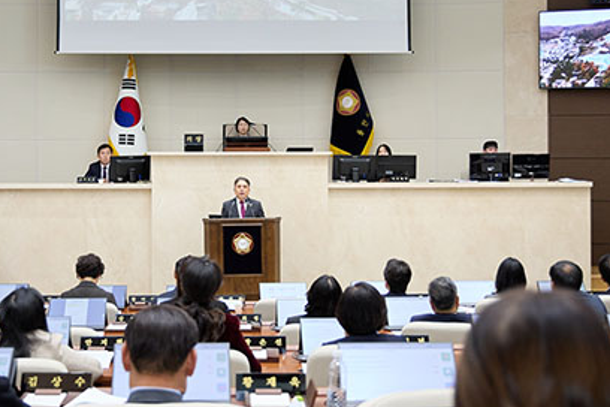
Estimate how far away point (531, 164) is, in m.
9.375
